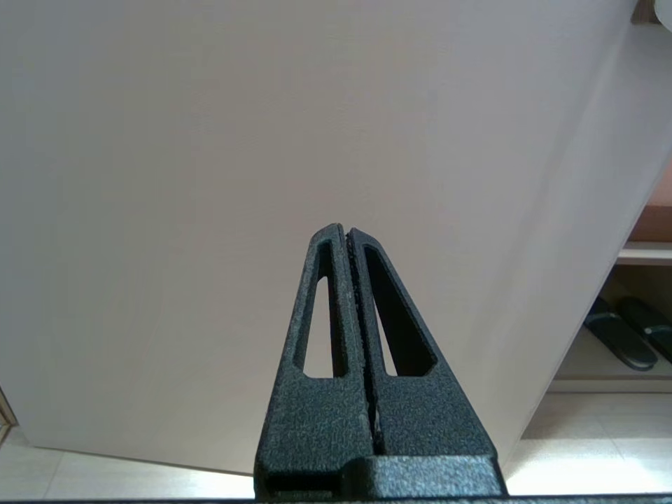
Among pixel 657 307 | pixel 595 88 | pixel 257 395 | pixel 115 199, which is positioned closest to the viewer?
pixel 595 88

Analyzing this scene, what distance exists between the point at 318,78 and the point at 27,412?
0.822m

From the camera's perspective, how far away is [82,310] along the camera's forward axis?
66.9 centimetres

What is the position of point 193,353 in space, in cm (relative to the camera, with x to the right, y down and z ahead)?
(-23.0, 16.4, 71.5)

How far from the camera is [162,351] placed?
28.05 inches

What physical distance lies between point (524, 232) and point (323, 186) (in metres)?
0.257

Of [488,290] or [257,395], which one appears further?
[257,395]

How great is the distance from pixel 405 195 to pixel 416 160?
4.5 centimetres

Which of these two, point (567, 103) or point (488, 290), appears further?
point (488, 290)

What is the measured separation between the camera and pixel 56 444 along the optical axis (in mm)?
867

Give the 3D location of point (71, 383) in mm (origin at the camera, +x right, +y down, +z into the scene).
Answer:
(-469, 234, 766)

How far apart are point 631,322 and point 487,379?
2.593 feet

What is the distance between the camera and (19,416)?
823 millimetres

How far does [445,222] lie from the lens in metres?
0.578

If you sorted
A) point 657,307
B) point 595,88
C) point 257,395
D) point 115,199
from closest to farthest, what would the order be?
1. point 595,88
2. point 115,199
3. point 257,395
4. point 657,307

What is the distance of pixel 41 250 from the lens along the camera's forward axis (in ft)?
2.000

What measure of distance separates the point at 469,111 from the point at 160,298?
48.1cm

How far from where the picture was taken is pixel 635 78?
479 millimetres

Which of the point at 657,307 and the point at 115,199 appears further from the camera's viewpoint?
the point at 657,307

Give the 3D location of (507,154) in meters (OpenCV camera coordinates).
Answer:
(0.191, -0.110, 0.527)

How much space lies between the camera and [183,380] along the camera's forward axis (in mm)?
749

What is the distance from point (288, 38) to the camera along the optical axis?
0.461 metres

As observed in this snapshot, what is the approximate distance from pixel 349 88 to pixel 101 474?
86.1cm
